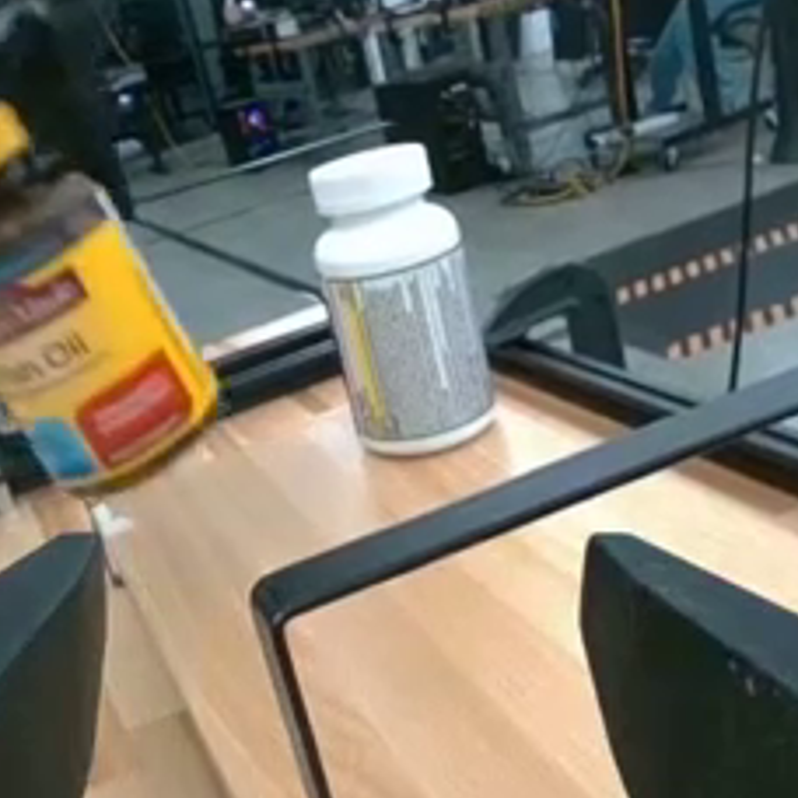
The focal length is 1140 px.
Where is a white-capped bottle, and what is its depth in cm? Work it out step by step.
Pixel: (400, 299)
Endpoints: (363, 153), (438, 448)
Span in the image = sqrt((438 - 363)**2 + (448 - 153)**2) = 304 px
Actual span ~ 13.6 cm
Distance = focal length * actual span / span in the image = 1140 * 13.6 / 304 = 51.0 cm
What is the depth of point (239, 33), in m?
4.706
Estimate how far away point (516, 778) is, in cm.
31.2
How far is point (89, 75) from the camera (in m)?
0.401
